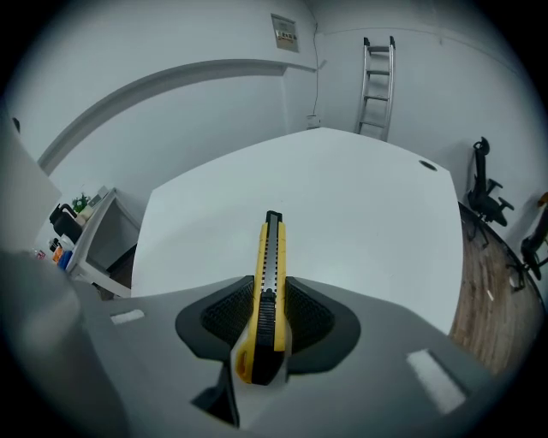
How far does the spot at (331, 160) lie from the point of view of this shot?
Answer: 32.7 cm
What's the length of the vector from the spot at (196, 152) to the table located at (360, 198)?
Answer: 160.7 cm
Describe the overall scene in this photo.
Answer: A gripper with dark finger pads holds a yellow and black utility knife above a white table in a room with white walls. A ladder leans against the far wall, and black office chairs stand on a wood-look floor to the right. On the left, a few items sit on a white piece of furniture.
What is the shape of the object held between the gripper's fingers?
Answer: It is long, narrow and straight, like a slim bar.
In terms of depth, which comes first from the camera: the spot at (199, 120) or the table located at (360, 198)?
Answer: the table located at (360, 198)
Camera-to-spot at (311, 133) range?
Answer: 56.5 cm
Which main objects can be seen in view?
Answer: Utility knife, gripper, white table, ladder, office chairs, plant
